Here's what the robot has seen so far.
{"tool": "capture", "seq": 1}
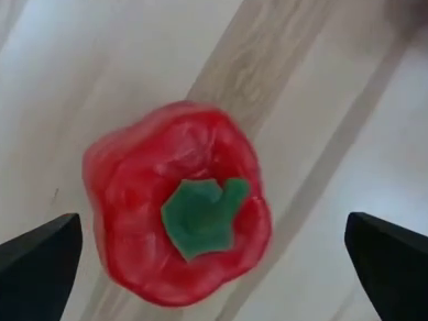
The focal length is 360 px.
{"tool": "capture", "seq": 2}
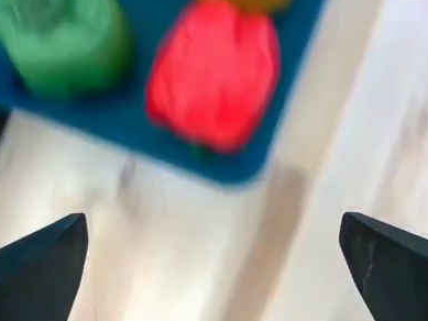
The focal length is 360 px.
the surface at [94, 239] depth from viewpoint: 249 millimeters
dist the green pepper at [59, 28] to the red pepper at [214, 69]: 82 millimeters
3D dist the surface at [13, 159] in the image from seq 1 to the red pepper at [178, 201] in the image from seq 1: 101 millimeters
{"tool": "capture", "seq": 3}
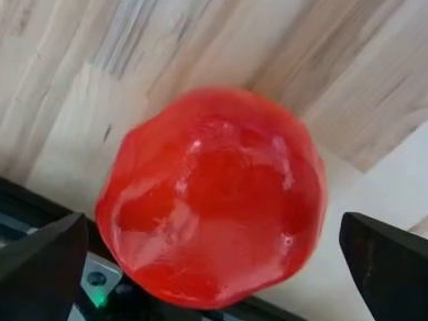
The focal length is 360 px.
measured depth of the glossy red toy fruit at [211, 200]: 101 millimeters
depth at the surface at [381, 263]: 92 millimeters
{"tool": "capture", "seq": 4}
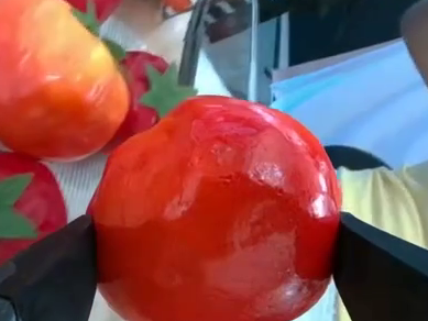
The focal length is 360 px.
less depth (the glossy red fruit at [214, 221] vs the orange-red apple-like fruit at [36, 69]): the glossy red fruit
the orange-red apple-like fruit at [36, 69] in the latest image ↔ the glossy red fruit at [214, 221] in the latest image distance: 93 millimeters
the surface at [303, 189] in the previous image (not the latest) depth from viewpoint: 105 millimeters
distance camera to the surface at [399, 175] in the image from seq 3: 173 millimeters
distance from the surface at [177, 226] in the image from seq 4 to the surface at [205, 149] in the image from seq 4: 20 millimeters
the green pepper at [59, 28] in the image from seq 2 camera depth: 177 millimeters
